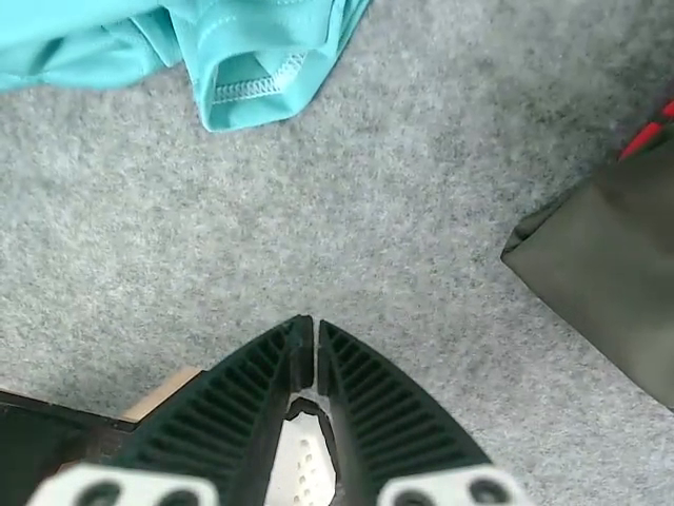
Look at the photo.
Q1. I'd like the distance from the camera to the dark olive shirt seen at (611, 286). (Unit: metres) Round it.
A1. Roughly 0.19 m

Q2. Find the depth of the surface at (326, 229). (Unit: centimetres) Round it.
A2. Roughly 21 cm

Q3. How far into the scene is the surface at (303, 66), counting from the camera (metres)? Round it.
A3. Roughly 0.18 m

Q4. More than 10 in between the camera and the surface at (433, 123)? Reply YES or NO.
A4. NO

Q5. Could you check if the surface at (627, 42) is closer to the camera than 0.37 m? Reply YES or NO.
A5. YES

